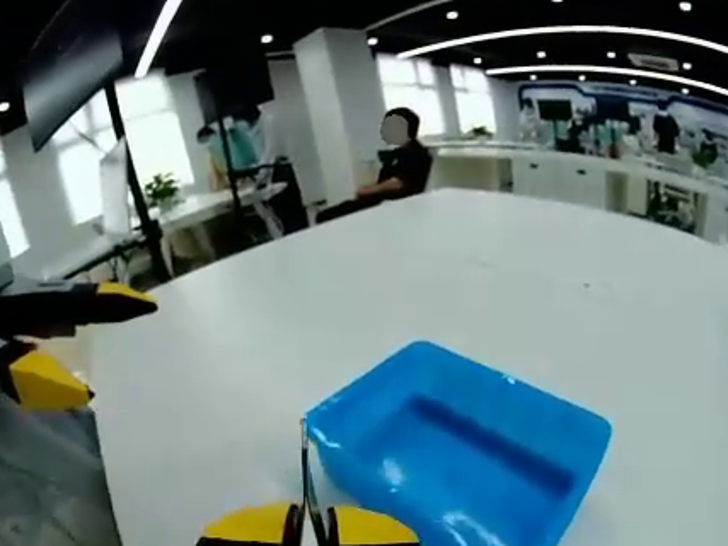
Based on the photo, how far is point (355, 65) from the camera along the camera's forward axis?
374.0 centimetres

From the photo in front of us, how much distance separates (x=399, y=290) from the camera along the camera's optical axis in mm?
501

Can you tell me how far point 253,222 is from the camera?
2.390m

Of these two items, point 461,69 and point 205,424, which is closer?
point 205,424

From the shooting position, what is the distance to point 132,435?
0.269m

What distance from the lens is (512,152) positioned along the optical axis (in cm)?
278.8

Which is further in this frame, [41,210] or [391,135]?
[41,210]

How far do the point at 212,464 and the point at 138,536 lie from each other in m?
0.087

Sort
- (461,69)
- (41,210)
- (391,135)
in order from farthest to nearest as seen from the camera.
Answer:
(461,69) > (41,210) > (391,135)

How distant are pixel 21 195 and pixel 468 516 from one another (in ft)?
15.077

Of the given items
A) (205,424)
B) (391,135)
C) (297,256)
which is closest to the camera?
(205,424)

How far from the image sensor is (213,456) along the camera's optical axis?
0.806 ft

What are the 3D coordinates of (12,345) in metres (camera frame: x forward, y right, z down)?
(0.127, -0.196, 0.032)

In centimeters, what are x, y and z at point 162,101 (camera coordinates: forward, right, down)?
(349.4, -227.2, -217.6)

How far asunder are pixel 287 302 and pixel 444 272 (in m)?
0.241

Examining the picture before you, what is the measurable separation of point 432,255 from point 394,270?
8.6cm

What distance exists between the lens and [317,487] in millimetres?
216

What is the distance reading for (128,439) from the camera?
0.870ft

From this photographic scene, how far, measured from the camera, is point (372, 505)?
186 mm

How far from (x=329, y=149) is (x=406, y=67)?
2.430m

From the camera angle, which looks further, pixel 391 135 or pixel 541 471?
pixel 391 135

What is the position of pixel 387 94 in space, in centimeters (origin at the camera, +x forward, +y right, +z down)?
(501.8, 44.3, -272.1)

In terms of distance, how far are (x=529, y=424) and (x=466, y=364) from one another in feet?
0.208
